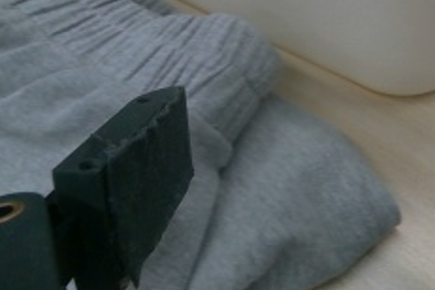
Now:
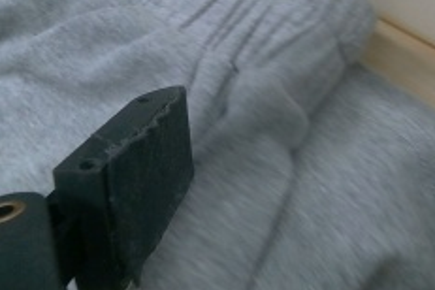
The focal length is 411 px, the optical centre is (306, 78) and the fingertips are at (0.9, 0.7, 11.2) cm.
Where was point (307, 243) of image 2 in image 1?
[227, 239]
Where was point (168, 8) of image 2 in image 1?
[114, 66]
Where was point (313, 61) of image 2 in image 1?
[226, 96]
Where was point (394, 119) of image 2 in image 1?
[300, 138]
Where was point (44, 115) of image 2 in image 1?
[14, 163]
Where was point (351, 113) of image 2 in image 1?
[270, 138]
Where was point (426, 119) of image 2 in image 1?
[325, 136]
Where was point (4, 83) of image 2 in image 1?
out of view
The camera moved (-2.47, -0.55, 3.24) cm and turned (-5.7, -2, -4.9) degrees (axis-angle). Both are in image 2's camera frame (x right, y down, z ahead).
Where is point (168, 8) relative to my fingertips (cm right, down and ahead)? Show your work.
In image 1: (114, 66)
Lens distortion: small
Corrected for the turn = (114, 66) rotated by (5.7, 2, 4.9) degrees = (133, 10)
Parallax in x = 133 - 168 = -35 px
Pixels from centre = 133 - 306 = -173 px
Depth = (focal length · move right - pixels from centre · move ahead) / parallax = (411 · (-2.47) - (-173) · 3.24) / (-35) = (-1015.17 - (-560.52)) / (-35) = -454.65 / (-35) = 13.0 cm
Right of the camera = (x - centre x) · depth / focal length = (168 - 306) · 13.0 / 411 = -4.4 cm
Down from the camera = (y - centre y) · depth / focal length = (8 - 78) · 13.0 / 411 = -2.2 cm
From the fingertips = (right, down, depth) - fingertips = (-4.4, -2.2, 13.0) - (0.9, 0.7, 11.2) = (-5.3, -2.9, 1.8) cm
Would closing now pinch that exact spot? no
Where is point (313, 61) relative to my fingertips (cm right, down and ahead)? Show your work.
In image 1: (226, 96)
Lens distortion: small
Corrected for the turn = (226, 96) rotated by (5.7, 2, 4.9) degrees = (241, 49)
Parallax in x = 241 - 313 = -72 px
Pixels from centre = 241 - 306 = -65 px
Depth = (focal length · move right - pixels from centre · move ahead) / parallax = (411 · (-2.47) - (-65) · 3.24) / (-72) = (-1015.17 - (-210.6)) / (-72) = -804.57 / (-72) = 11.2 cm
Right of the camera = (x - centre x) · depth / focal length = (313 - 306) · 11.2 / 411 = 0.2 cm
Down from the camera = (y - centre y) · depth / focal length = (61 - 78) · 11.2 / 411 = -0.5 cm
From the fingertips = (right, down, depth) - fingertips = (0.2, -0.5, 11.2) - (0.9, 0.7, 11.2) = (-0.7, -1.2, 0.0) cm
Would closing now pinch that exact spot? maybe
